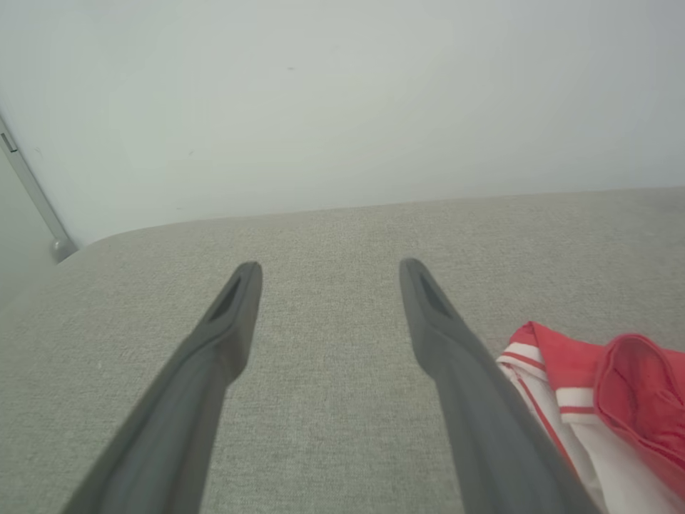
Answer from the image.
**Compared with the spot at pixel (226, 447), is the spot at pixel (549, 250) farther from the camera?**
Yes.

**Work out how far the spot at pixel (77, 127) is from the camera's viewpoint. (in mm) Reply in plain English.**
The camera sees the spot at pixel (77, 127) at a depth of 633 mm.

**How far do you reckon the spot at pixel (226, 121) is from the spot at pixel (420, 97)? (in mm) Reply in plain English.**
Straight-line distance, the spot at pixel (226, 121) to the spot at pixel (420, 97): 336 mm.

**Pick the farther one: the spot at pixel (199, 347) or the spot at pixel (420, 97). Reply in plain English.**
Of the spot at pixel (199, 347) and the spot at pixel (420, 97), the more distant from the viewpoint is the spot at pixel (420, 97).

